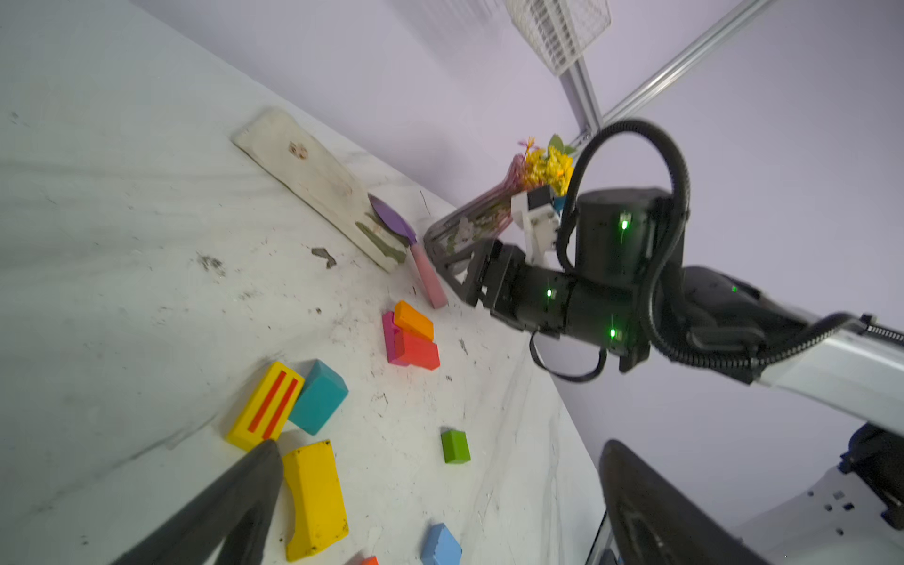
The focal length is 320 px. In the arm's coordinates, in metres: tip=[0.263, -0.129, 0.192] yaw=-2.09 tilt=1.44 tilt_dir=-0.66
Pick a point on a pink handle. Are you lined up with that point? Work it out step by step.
Pink handle: at (428, 275)
Going straight down, the gripper lands: below the image
Error right in the image ≈ 0.136 m
Error up in the image ≈ 0.350 m
Image right, in the arm's axes = (cos(yaw), sin(yaw)) = (cos(-2.09), sin(-2.09)) = (-0.496, -0.868)
Image up, in the arm's axes = (-sin(yaw), cos(yaw)) = (0.868, -0.496)
Move = error right × image right + error up × image up = 0.136 × (-0.496, -0.868) + 0.350 × (0.868, -0.496) = (0.236, -0.292) m
Target = tip + move = (0.263, -0.129) + (0.236, -0.292) = (0.499, -0.421) m
Length of the move = √(0.236² + (-0.292)²) = 0.375 m
Lined up (within 0.02 m)? 0.375 ≥ 0.02, so no
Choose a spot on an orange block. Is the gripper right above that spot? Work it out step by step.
Orange block: at (409, 320)
Going straight down, the gripper lands: below the image
Error right in the image ≈ 0.104 m
Error up in the image ≈ 0.231 m
Image right, in the arm's axes = (cos(yaw), sin(yaw)) = (cos(-2.09), sin(-2.09)) = (-0.496, -0.868)
Image up, in the arm's axes = (-sin(yaw), cos(yaw)) = (0.868, -0.496)
Move = error right × image right + error up × image up = 0.104 × (-0.496, -0.868) + 0.231 × (0.868, -0.496) = (0.149, -0.205) m
Target = tip + move = (0.263, -0.129) + (0.149, -0.205) = (0.412, -0.334) m
Length of the move = √(0.149² + (-0.205)²) = 0.253 m
Lined up (within 0.02 m)? 0.253 ≥ 0.02, so no
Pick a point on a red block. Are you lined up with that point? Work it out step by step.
Red block: at (419, 351)
Going straight down, the gripper lands: below the image
Error right in the image ≈ 0.124 m
Error up in the image ≈ 0.200 m
Image right, in the arm's axes = (cos(yaw), sin(yaw)) = (cos(-2.09), sin(-2.09)) = (-0.496, -0.868)
Image up, in the arm's axes = (-sin(yaw), cos(yaw)) = (0.868, -0.496)
Move = error right × image right + error up × image up = 0.124 × (-0.496, -0.868) + 0.200 × (0.868, -0.496) = (0.112, -0.207) m
Target = tip + move = (0.263, -0.129) + (0.112, -0.207) = (0.375, -0.336) m
Length of the move = √(0.112² + (-0.207)²) = 0.235 m
Lined up (within 0.02 m)? 0.235 ≥ 0.02, so no
